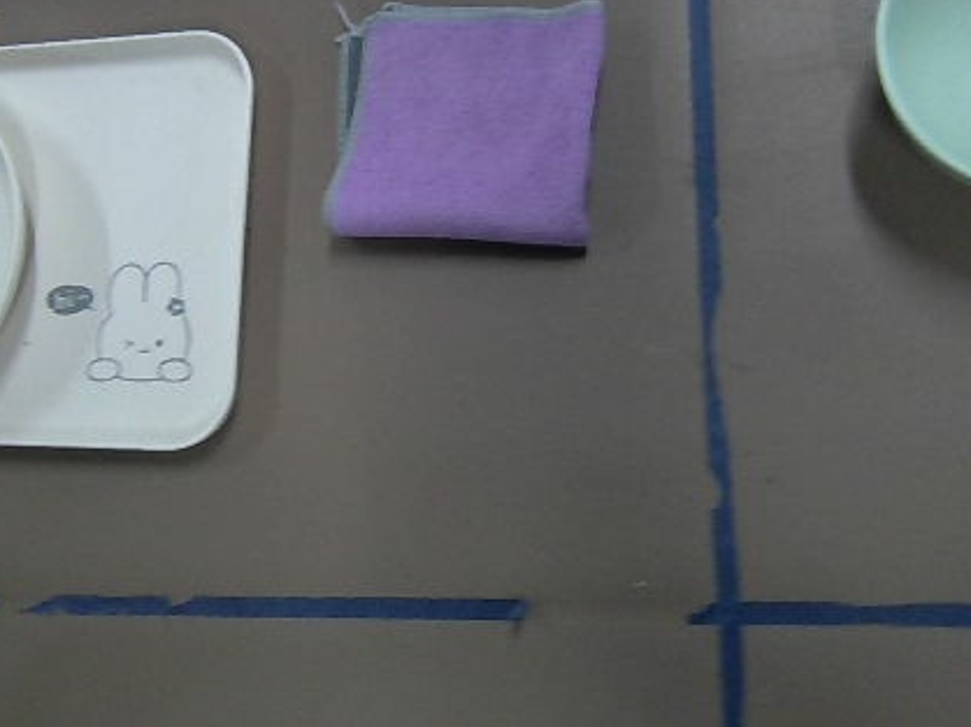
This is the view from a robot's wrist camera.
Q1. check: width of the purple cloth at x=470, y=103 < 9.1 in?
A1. yes

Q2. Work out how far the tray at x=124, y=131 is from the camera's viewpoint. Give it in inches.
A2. Roughly 22.8 in.

